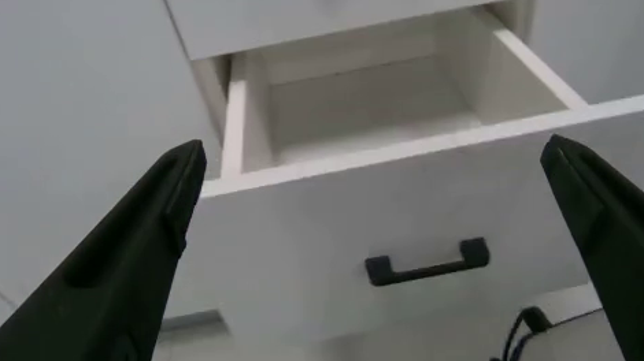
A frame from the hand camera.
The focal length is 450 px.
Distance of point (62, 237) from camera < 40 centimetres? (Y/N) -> N
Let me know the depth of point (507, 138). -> It's about 30.1 centimetres away.
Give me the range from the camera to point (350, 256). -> Maybe 36.2 centimetres.
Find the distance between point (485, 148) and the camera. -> Close to 30.5 centimetres.
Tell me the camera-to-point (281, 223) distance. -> Around 33.0 centimetres.
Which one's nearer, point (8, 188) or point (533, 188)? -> Point (533, 188) is in front.
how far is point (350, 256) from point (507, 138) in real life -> Roughly 15.1 centimetres.
